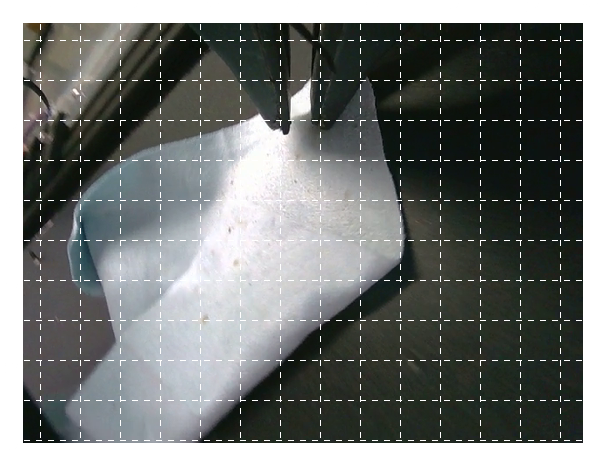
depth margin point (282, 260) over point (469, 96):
2.4 centimeters
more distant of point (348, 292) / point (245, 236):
point (245, 236)
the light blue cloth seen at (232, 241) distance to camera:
11.2 centimeters
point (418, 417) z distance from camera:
6.2 centimeters
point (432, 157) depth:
7.4 centimeters
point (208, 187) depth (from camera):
12.8 centimeters
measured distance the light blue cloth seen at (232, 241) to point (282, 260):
2.4 centimeters
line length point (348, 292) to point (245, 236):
4.3 centimeters
